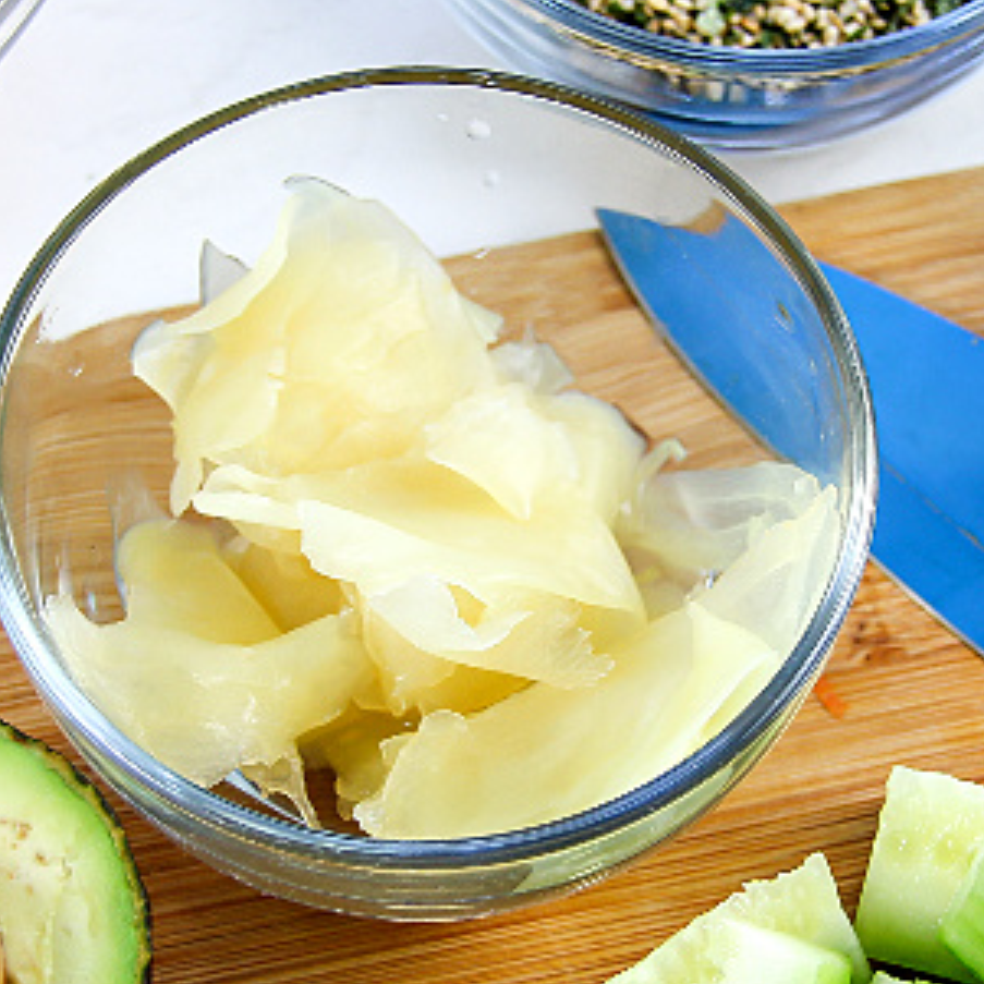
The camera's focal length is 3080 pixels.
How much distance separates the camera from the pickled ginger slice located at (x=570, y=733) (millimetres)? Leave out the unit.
349

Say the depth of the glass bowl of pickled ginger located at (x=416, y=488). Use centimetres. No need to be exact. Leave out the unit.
36

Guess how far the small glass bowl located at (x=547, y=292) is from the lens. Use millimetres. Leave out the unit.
410

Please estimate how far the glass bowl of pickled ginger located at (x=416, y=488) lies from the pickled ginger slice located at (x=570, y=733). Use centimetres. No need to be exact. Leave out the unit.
3

